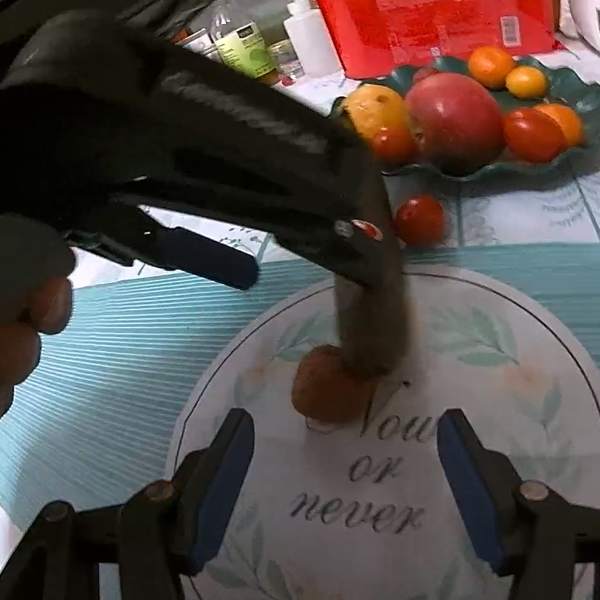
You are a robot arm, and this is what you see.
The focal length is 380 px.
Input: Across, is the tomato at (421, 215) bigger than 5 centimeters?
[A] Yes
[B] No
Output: B
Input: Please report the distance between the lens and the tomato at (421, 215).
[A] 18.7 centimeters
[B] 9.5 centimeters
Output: A
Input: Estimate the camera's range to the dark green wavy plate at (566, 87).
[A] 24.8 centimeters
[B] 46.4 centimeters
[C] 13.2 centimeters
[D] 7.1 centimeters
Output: A
